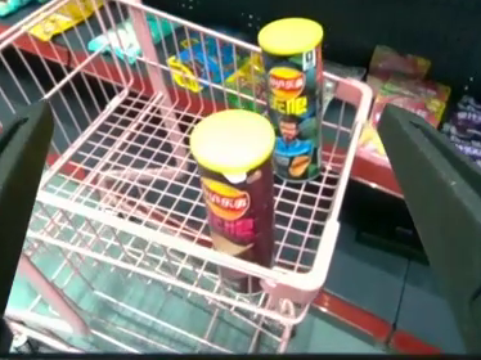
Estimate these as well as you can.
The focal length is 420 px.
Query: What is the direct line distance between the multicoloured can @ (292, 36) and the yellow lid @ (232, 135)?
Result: The Euclidean distance from the multicoloured can @ (292, 36) to the yellow lid @ (232, 135) measures 17.8cm.
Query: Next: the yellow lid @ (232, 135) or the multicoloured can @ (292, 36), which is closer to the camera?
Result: Measured from the camera, the closer of the yellow lid @ (232, 135) and the multicoloured can @ (292, 36) is the yellow lid.
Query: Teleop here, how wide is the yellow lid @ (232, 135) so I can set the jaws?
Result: The width of the yellow lid @ (232, 135) is 6.7cm.
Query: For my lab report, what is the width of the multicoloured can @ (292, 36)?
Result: The multicoloured can @ (292, 36) measures 6.2cm across.
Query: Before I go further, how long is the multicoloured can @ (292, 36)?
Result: The real-world length of the multicoloured can @ (292, 36) comes to approximately 20.7cm.
